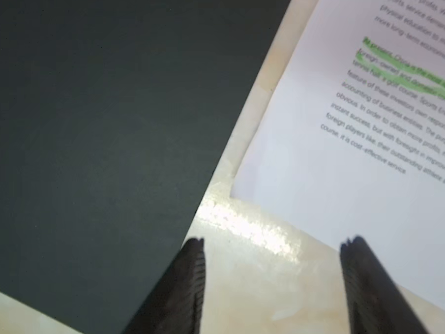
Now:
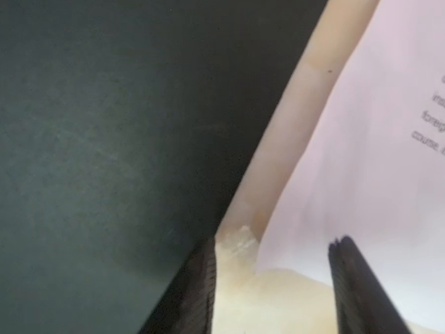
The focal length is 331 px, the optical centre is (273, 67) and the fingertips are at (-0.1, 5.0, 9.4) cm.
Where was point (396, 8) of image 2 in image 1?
[305, 55]
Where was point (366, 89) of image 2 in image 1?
[289, 100]
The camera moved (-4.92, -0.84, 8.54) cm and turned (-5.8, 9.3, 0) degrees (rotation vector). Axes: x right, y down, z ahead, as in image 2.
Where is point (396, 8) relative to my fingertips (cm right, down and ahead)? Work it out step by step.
In image 1: (305, 55)
Lens distortion: small
With the camera's turn undone = (305, 55) rotated by (5.8, -9.3, 0) degrees = (251, 21)
Shift in x = 251 − 396 = -145 px
Pixels from centre = 251 − 273 = -22 px
Depth = (focal length × move right − pixels from centre × move ahead) / shift = (331 × (-4.92) − (-22) × 8.54) / (-145) = (-1628.52 − (-187.88)) / (-145) = -1440.64 / (-145) = 9.9 cm
Right of the camera = (x − centre x) × depth / focal length = (396 − 273) × 9.9 / 331 = 3.7 cm
Down from the camera = (y − centre y) × depth / focal length = (8 − 67) × 9.9 / 331 = -1.8 cm
From the fingertips = (right, down, depth) − fingertips = (3.7, -1.8, 9.9) − (-0.1, 5.0, 9.4) = (3.8, -6.8, 0.5) cm
Between the fingers? no
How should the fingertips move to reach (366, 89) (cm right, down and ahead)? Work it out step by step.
In image 1: (289, 100)
Lens distortion: small
With the camera's turn undone = (289, 100) rotated by (5.8, -9.3, 0) degrees = (235, 66)
Shift in x = 235 − 366 = -131 px
Pixels from centre = 235 − 273 = -38 px
Depth = (focal length × move right − pixels from centre × move ahead) / shift = (331 × (-4.92) − (-38) × 8.54) / (-131) = (-1628.52 − (-324.52)) / (-131) = -1304 / (-131) = 10.0 cm
Right of the camera = (x − centre x) × depth / focal length = (366 − 273) × 10.0 / 331 = 2.8 cm
Down from the camera = (y − centre y) × depth / focal length = (89 − 67) × 10.0 / 331 = 0.7 cm
From the fingertips = (right, down, depth) − fingertips = (2.8, 0.7, 10.0) − (-0.1, 5.0, 9.4) = (2.9, -4.3, 0.6) cm
Between the fingers? no
